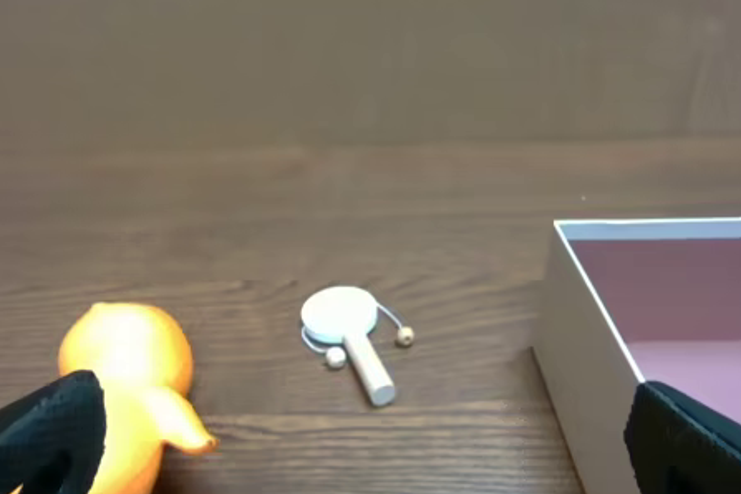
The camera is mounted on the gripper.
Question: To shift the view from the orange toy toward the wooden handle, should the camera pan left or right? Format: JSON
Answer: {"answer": "right"}

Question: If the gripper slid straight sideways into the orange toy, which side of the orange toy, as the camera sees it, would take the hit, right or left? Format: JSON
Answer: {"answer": "right"}

